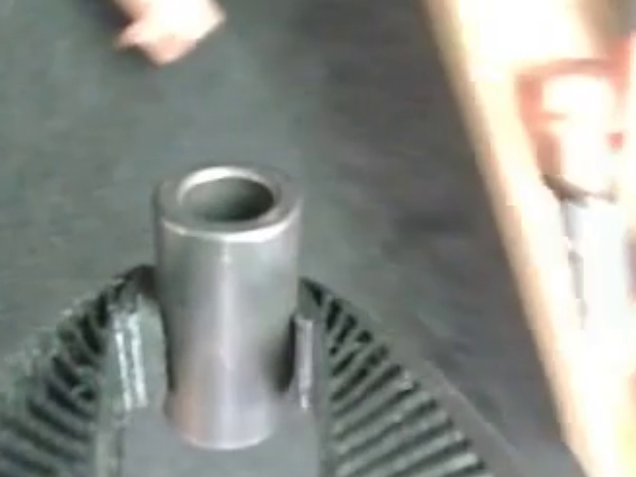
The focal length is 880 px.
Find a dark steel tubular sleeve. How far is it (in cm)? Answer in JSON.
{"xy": [223, 293], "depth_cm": 11.8}
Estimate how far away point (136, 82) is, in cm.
17.8
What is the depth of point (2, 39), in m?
0.175
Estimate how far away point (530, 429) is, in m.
0.204
